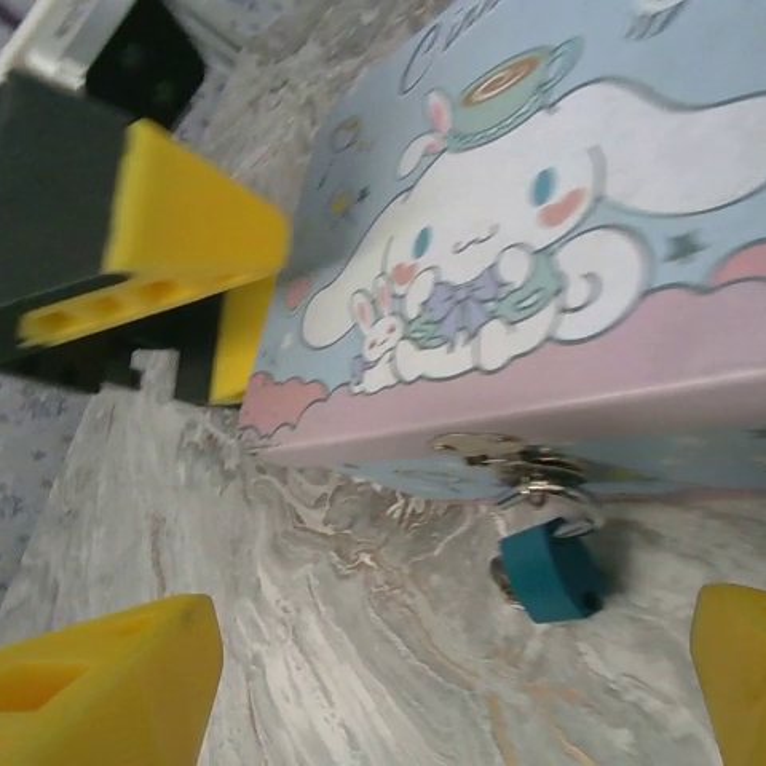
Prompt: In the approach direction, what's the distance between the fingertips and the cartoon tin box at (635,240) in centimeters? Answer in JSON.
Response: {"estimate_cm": 3}

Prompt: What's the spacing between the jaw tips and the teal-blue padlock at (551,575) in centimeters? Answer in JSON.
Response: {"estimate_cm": 6}

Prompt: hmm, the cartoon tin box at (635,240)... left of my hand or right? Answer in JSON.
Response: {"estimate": "right"}

